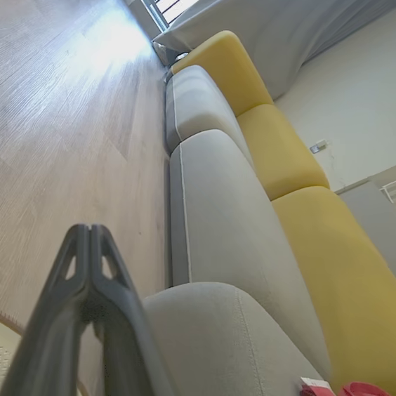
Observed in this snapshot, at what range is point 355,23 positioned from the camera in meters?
3.785

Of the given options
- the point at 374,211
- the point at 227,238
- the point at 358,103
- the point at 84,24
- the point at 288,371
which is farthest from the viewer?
the point at 358,103

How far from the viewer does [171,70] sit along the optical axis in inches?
117.75

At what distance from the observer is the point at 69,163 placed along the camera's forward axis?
97.6 centimetres

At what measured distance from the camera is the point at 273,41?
3535 mm

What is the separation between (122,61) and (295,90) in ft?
6.862

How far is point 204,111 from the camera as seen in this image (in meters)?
2.021

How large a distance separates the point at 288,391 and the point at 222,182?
920mm

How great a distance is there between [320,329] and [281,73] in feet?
9.471

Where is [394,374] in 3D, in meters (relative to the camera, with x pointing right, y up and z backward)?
(0.604, -0.558, -1.270)

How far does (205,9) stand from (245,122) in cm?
117.7

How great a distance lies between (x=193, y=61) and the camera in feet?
9.711

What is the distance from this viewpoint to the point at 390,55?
10.837ft

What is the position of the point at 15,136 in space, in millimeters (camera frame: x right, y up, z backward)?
(-458, 159, -797)

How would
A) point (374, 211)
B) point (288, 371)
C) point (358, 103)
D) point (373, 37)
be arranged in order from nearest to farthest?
point (288, 371) < point (374, 211) < point (358, 103) < point (373, 37)

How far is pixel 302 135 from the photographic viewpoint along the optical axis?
3.043 metres

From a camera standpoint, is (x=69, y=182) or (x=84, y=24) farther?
(x=84, y=24)

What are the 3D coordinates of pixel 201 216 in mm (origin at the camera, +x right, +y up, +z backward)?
(6, -69, -1336)

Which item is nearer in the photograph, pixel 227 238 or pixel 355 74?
pixel 227 238

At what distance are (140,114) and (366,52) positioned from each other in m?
2.566

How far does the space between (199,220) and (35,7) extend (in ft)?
3.591

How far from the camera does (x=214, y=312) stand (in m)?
0.684
